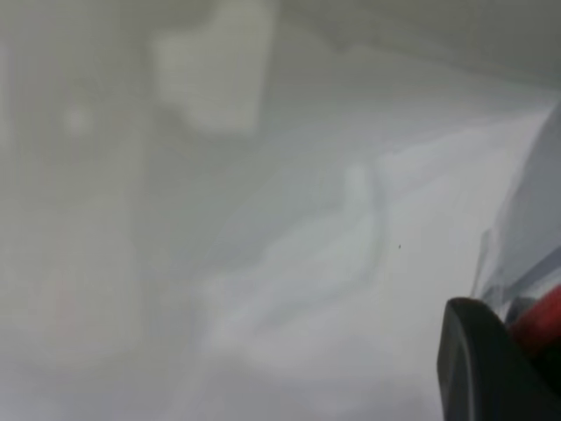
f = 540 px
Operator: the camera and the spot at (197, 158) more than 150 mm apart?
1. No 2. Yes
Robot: 2
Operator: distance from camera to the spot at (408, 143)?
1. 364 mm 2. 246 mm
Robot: 2
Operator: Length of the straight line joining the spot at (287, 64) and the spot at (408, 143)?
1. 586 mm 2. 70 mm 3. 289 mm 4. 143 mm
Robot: 2
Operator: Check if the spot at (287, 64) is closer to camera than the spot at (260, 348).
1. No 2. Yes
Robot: 2
